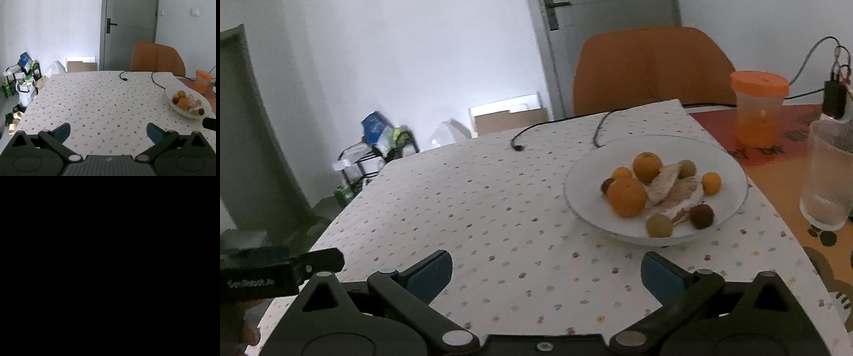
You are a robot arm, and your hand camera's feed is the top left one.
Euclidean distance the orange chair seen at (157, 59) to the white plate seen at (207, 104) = 0.60 meters
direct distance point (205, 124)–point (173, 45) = 1.46 meters
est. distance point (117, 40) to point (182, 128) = 1.66 meters
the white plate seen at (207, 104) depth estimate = 0.33 meters
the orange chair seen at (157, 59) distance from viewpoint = 0.86 meters
